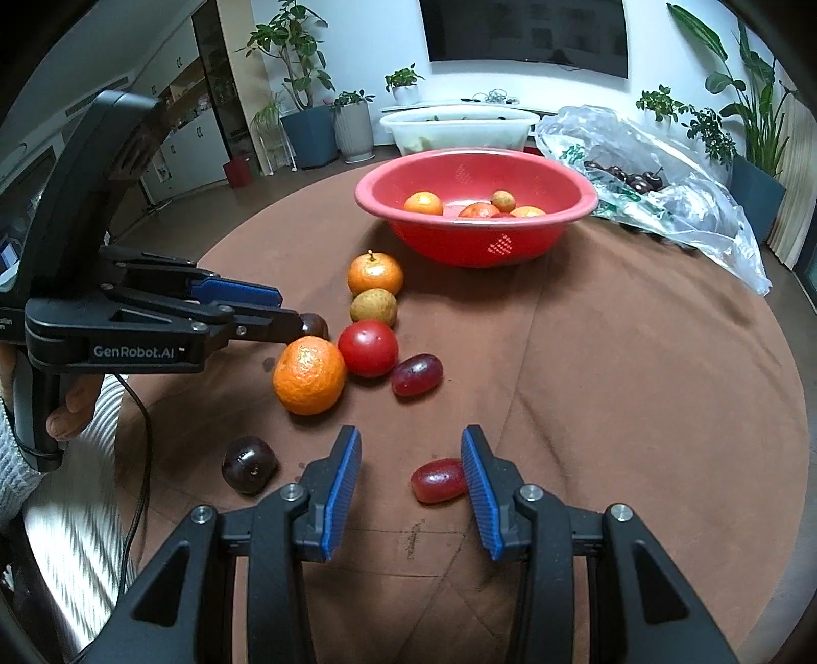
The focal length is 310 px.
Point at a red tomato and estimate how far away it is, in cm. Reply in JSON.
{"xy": [367, 344], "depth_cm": 15.4}
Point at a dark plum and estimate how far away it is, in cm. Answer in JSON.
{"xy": [248, 467], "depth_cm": 12.1}
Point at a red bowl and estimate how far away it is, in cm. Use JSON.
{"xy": [463, 176], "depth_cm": 27.7}
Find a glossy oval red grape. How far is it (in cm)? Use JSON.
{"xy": [438, 480], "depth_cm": 11.4}
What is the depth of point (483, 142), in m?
0.311
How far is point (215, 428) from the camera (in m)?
0.152
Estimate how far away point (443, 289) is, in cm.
20.0
